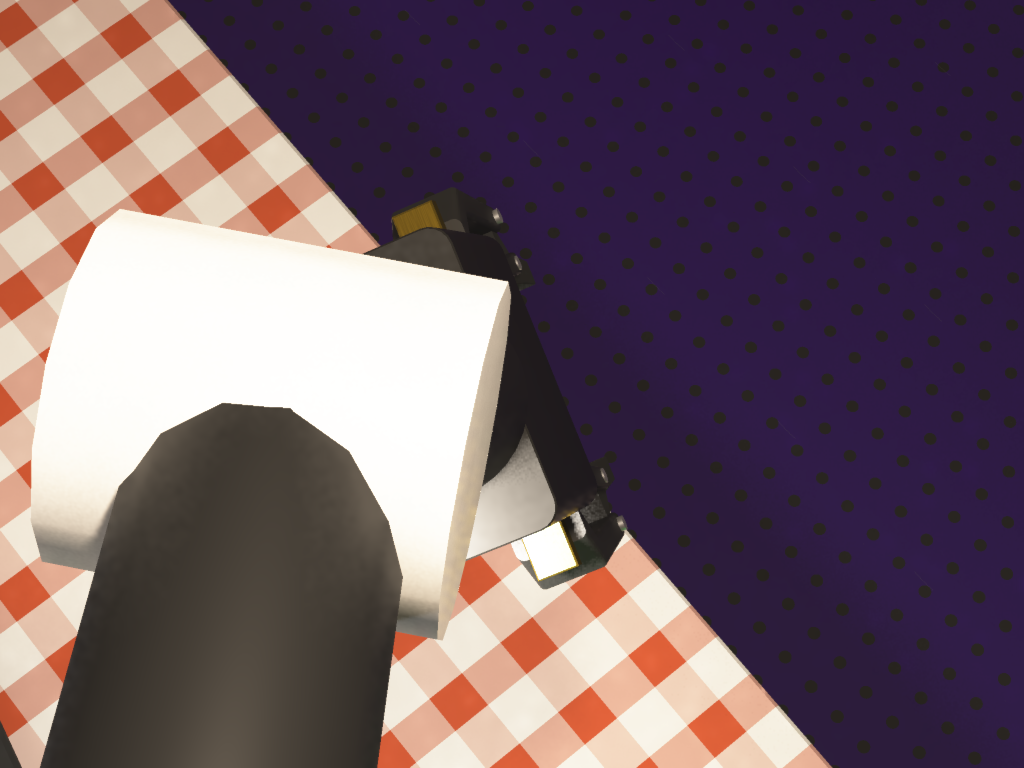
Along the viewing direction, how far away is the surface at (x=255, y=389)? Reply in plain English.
The distance between the lens and the surface at (x=255, y=389) is 1.2ft.
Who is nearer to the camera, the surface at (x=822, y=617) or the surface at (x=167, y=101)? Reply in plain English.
Of the surface at (x=822, y=617) and the surface at (x=167, y=101), the one in front from the camera's view is the surface at (x=167, y=101).
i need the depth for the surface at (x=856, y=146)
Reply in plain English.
Seen from the camera, the surface at (x=856, y=146) lies at a depth of 7.0ft.
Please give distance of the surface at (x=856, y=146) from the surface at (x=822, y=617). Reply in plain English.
Measured in 3D, the distance from the surface at (x=856, y=146) to the surface at (x=822, y=617) is 1.6ft.
